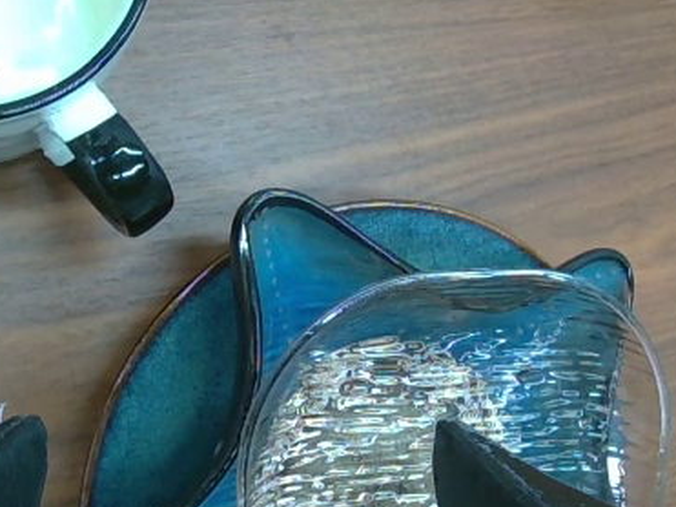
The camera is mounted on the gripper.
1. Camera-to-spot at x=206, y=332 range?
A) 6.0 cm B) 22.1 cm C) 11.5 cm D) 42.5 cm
B
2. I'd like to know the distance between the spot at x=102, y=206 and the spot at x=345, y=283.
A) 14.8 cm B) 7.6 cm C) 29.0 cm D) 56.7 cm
B
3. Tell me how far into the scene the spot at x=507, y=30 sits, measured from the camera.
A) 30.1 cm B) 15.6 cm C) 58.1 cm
A
